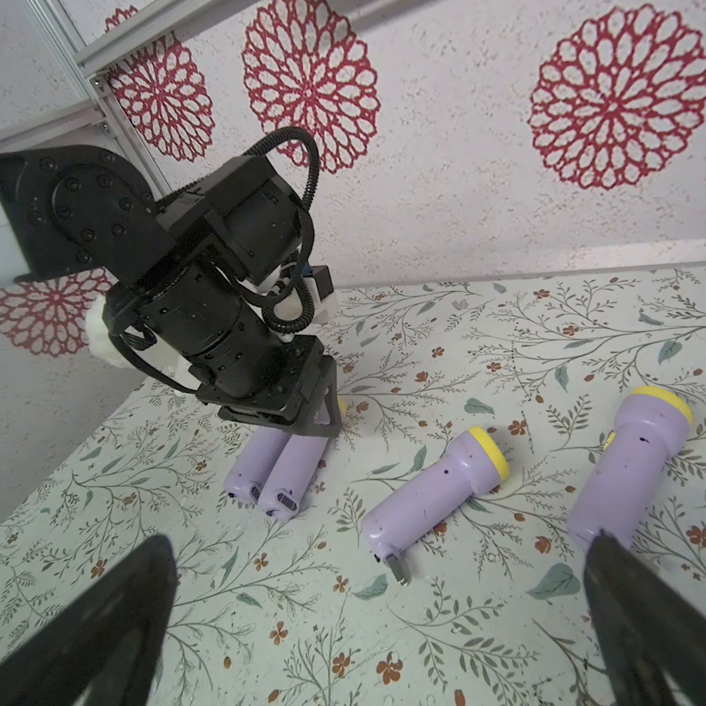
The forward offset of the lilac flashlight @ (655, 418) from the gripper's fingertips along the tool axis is 0.179 m.
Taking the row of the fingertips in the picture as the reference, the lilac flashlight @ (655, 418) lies above it.
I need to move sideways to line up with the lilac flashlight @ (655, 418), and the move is 0.194 m right.
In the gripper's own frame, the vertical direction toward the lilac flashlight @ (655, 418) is down.
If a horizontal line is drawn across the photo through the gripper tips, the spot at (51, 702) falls below it.
